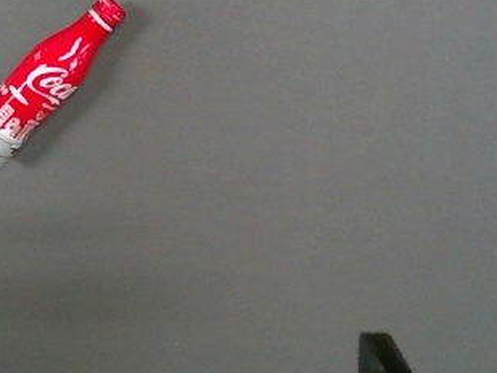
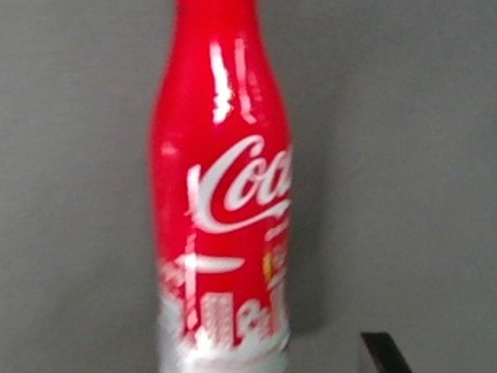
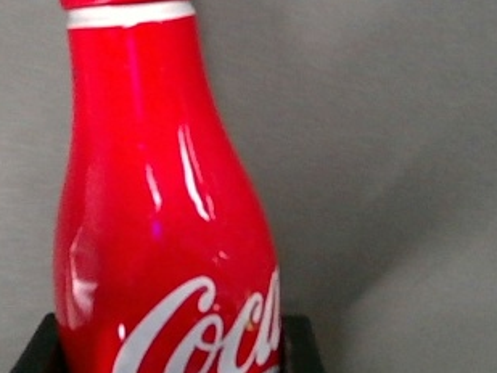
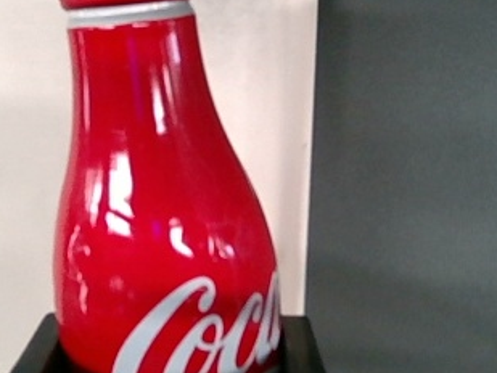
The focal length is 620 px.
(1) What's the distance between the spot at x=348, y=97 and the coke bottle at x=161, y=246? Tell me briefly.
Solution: Just about 14.4 cm.
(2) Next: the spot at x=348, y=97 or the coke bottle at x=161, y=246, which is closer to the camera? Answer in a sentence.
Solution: The coke bottle at x=161, y=246 is the nearer one.
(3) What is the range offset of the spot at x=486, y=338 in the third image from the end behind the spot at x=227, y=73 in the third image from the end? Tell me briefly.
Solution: Approximately 10.0 cm.
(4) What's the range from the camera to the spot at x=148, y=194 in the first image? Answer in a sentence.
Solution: It's roughly 61.2 cm from the lens.
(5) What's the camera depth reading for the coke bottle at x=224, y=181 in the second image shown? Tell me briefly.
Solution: About 18.8 cm.
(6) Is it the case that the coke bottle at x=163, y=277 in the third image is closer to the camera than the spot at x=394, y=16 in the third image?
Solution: Yes.
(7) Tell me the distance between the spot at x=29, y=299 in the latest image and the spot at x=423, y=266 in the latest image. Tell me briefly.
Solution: About 15.8 cm.
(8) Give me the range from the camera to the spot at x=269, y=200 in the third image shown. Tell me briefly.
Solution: Estimated at 17.2 cm.
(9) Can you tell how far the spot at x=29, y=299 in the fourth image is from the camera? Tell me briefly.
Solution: Depth: 25.3 cm.
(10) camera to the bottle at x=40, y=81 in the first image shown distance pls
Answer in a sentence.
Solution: The depth is 52.0 cm.
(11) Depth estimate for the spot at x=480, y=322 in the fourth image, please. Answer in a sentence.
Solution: That's 25.0 cm.
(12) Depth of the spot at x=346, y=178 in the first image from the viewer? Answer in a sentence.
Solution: That's 61.5 cm.
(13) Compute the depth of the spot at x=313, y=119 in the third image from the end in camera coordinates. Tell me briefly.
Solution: Around 24.7 cm.
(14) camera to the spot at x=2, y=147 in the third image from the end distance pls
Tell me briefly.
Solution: 24.8 cm from the camera.
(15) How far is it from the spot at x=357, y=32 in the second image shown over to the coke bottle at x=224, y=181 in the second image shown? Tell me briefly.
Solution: About 8.8 cm, straight-line.
